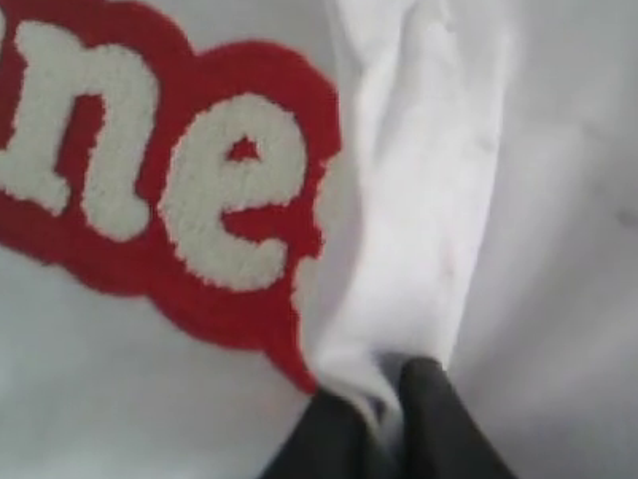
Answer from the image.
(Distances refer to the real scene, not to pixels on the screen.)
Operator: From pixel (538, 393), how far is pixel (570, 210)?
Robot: 35 millimeters.
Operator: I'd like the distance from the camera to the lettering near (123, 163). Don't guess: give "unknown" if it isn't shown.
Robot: 187 millimeters.
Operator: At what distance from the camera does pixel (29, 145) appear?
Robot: 198 millimeters.
